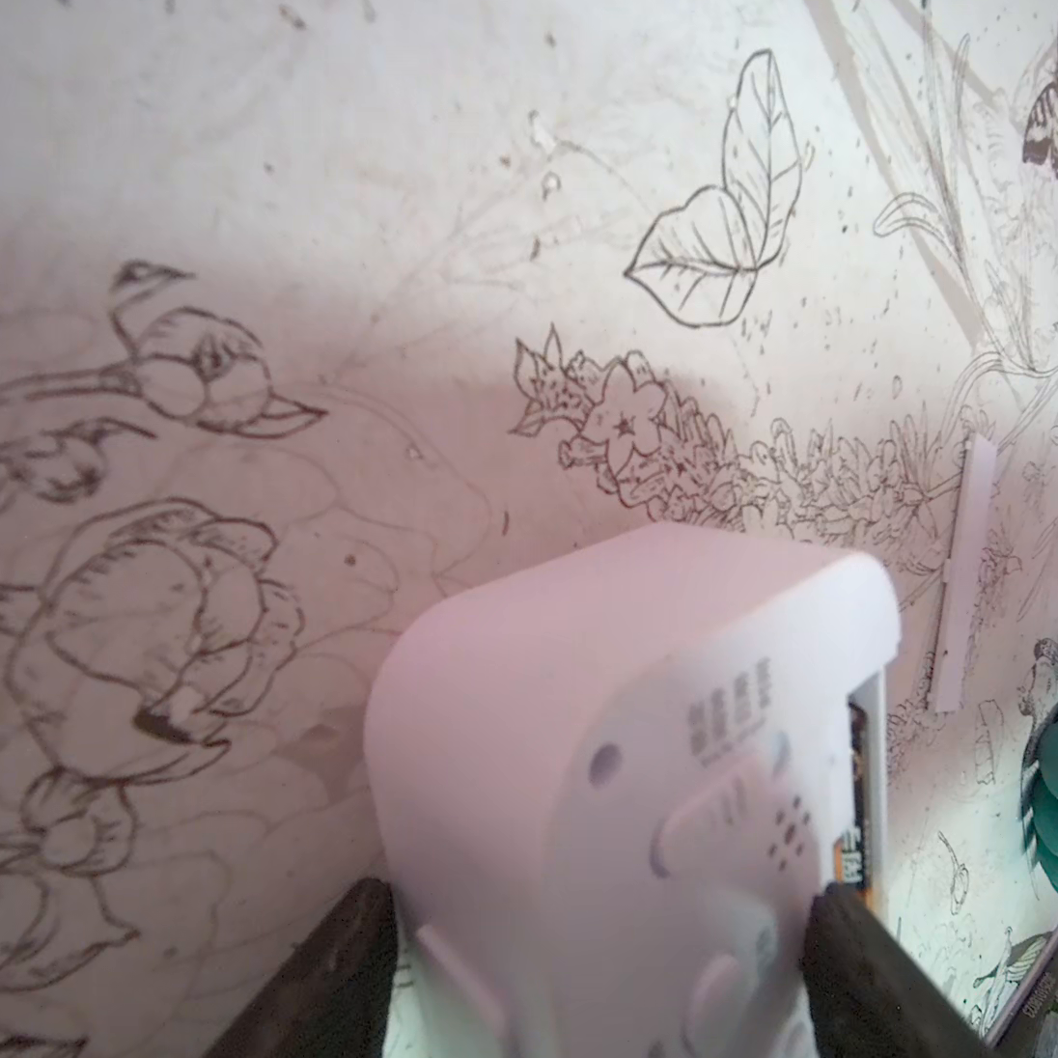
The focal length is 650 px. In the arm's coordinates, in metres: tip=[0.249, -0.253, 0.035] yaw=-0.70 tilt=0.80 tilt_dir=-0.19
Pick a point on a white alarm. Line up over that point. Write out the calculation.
White alarm: pixel (624, 729)
Going straight down, the gripper lands at: (601, 920)
Error right in the image ~ -0.015 m, after correcting for the viewing angle (in raw pixels, the point is right of the landing spot)
Error up in the image ~ 0.036 m
Image right, in the arm's axes = (cos(yaw), sin(yaw)) = (cos(-0.70), sin(-0.70)) = (0.765, -0.644)
Image up, in the arm's axes = (-sin(yaw), cos(yaw)) = (0.644, 0.765)
Move = error right * image right + error up * image up = -0.015 * (0.765, -0.644) + 0.036 * (0.644, 0.765) = (0.012, 0.037) m
Goal = tip + move = (0.249, -0.253) + (0.012, 0.037) = (0.261, -0.216) m
Distance to move = sqrt(0.012**2 + 0.037**2) = 0.039 m
Lined up before moving (within 0.02 m)? 0.039 >= 0.02, so no
